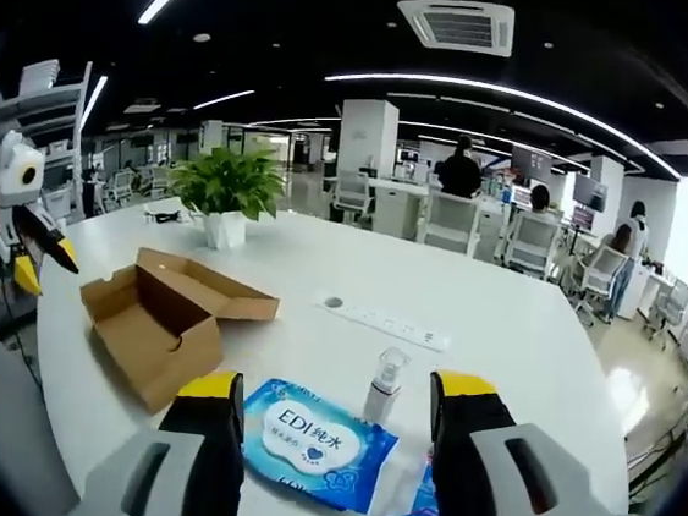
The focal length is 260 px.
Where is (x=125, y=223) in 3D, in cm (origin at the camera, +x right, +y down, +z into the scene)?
(-112.2, -18.7, 96.4)

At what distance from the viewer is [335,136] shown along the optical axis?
544.6 centimetres

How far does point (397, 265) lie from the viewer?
0.784m

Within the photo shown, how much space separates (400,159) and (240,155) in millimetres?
5677

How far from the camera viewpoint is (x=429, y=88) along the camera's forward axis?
3.851 meters

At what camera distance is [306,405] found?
26.3 centimetres

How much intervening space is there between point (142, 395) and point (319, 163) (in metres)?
5.947

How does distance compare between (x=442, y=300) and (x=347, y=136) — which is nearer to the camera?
(x=442, y=300)

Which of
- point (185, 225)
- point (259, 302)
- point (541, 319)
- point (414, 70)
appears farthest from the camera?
point (414, 70)

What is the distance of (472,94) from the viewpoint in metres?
3.576

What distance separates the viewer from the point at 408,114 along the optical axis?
5.364 metres

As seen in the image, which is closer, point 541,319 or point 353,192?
point 541,319

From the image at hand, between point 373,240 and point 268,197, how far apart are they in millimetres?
435

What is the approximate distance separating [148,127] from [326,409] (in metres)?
7.476

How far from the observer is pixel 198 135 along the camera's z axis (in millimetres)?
5646

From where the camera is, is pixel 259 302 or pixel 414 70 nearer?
pixel 259 302

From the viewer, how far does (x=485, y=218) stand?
2563 millimetres

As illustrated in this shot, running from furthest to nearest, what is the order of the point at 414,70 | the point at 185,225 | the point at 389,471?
the point at 414,70, the point at 185,225, the point at 389,471

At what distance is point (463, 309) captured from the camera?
1.893 ft

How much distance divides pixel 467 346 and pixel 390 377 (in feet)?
0.936

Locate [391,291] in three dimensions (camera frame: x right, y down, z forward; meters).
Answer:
(0.118, 0.083, 0.629)

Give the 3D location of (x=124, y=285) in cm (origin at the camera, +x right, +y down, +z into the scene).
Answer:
(-46.0, 5.6, 39.3)

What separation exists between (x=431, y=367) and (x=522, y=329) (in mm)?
309
